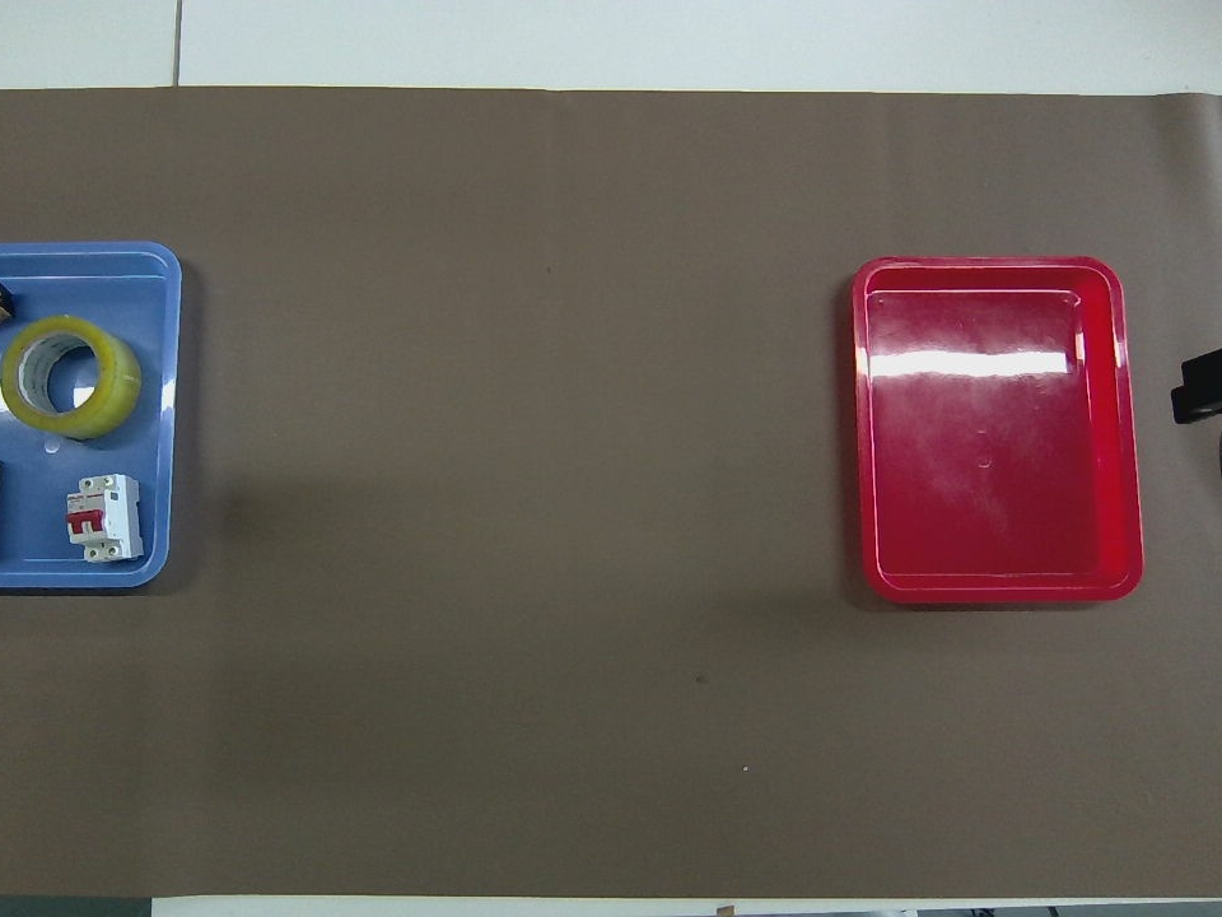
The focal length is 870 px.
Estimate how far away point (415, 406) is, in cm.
86.3
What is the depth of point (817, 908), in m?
0.812
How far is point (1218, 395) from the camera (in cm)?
44.5
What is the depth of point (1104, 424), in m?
0.843
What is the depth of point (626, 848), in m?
0.816
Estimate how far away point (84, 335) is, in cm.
83.2
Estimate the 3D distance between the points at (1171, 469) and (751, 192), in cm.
48.5
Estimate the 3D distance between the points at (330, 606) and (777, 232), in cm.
58.0
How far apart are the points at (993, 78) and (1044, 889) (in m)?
0.801
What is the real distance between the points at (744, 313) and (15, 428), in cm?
71.7
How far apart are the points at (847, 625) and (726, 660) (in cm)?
12.2
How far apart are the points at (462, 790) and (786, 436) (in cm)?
46.0
